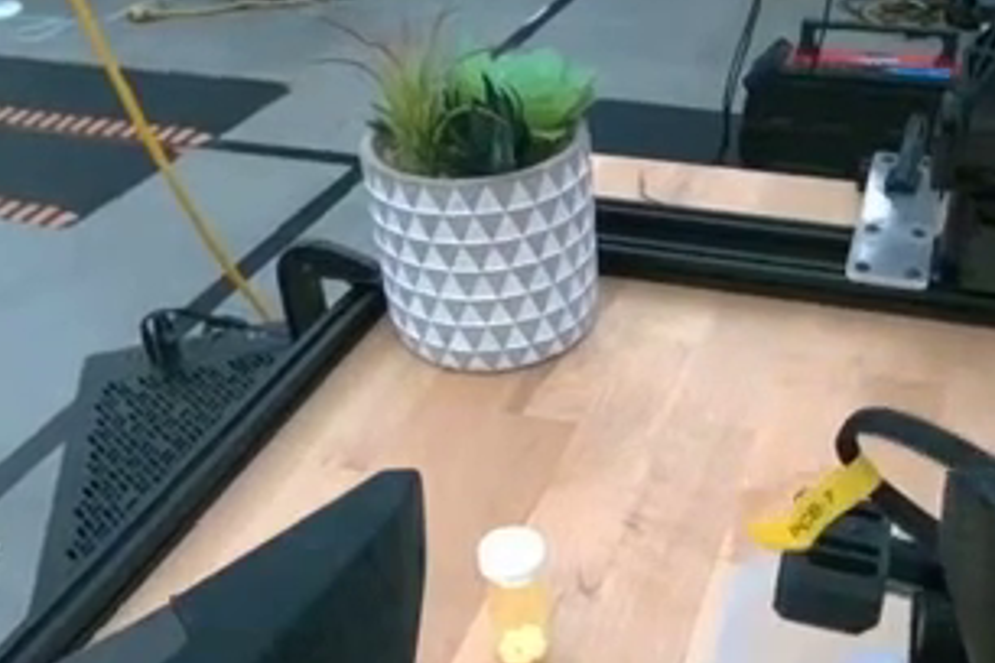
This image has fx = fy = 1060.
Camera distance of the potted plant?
21.8 in
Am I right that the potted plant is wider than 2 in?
yes
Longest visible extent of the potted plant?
6.9 in
